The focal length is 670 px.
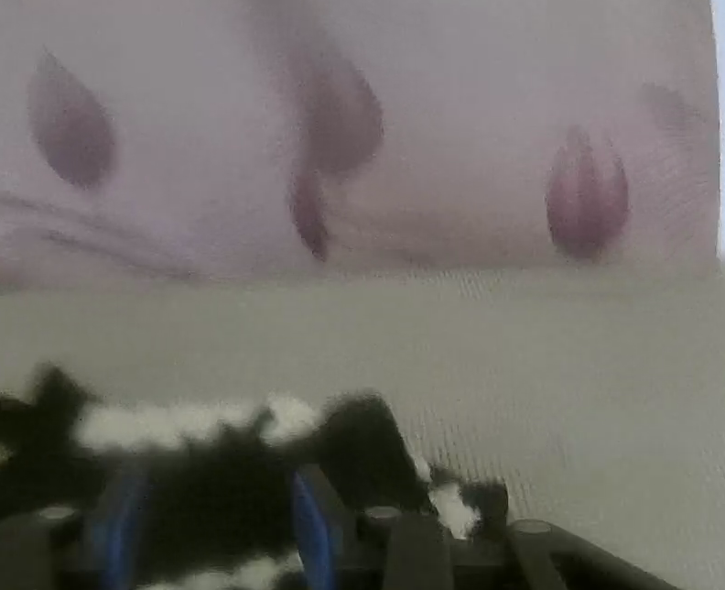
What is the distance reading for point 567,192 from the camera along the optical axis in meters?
0.372

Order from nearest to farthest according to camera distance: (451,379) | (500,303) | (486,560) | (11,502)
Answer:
(486,560), (11,502), (451,379), (500,303)

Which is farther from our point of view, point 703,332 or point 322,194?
point 322,194

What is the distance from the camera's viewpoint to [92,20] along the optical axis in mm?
330

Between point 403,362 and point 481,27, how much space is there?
165 millimetres

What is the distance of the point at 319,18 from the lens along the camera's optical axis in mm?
304

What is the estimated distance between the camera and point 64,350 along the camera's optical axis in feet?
1.102

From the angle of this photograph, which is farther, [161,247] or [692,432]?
[161,247]

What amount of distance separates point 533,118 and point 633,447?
17.5cm

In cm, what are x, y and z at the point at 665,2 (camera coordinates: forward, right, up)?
(32.0, 17.0, 15.4)

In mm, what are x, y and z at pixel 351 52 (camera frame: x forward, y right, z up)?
(312, -2, 114)

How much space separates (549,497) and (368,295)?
166 mm

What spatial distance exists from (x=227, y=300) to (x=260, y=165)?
0.078 meters

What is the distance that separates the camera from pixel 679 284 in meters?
0.368

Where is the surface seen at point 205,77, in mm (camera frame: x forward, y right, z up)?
(348, -81, 117)

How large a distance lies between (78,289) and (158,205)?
0.077 meters

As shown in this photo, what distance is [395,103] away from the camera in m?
0.329

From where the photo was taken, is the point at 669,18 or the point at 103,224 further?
the point at 103,224

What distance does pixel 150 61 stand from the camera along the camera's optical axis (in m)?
0.344

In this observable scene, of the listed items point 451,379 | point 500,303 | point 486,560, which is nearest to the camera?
point 486,560

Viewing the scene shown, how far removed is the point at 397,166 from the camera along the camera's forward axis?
350mm

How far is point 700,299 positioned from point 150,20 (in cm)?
33.4

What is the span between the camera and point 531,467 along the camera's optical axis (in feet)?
0.821
